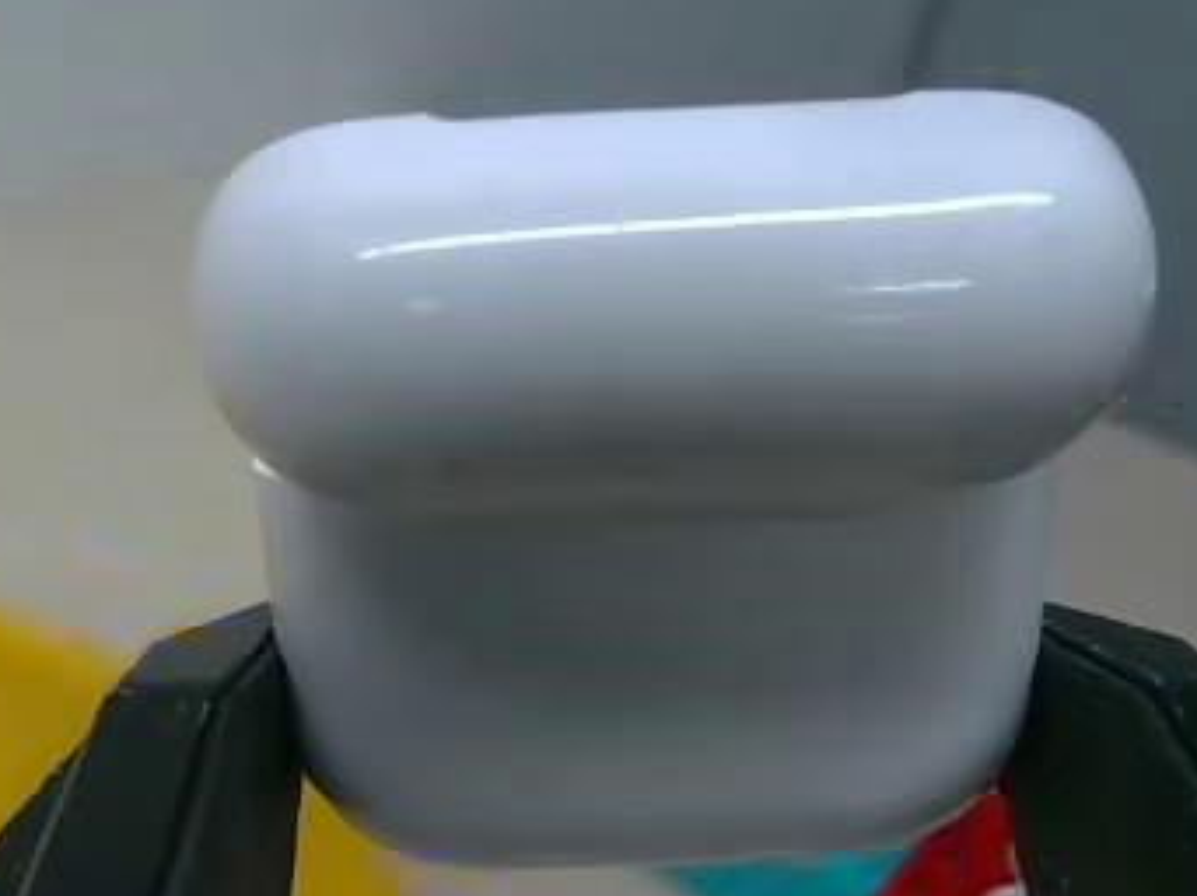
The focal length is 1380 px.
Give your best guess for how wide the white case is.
4.5 centimetres, roughly.
